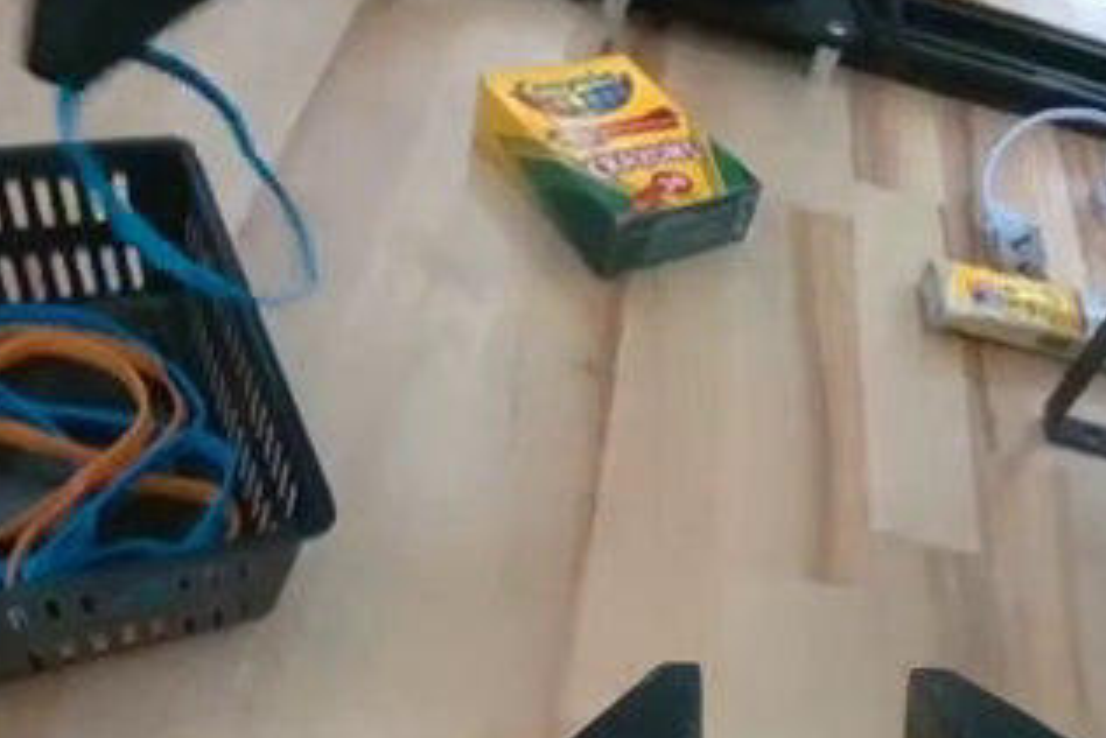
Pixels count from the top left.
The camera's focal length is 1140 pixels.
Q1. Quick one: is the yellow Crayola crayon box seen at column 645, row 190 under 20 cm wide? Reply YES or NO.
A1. YES

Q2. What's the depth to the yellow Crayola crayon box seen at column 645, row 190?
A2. 0.426 m

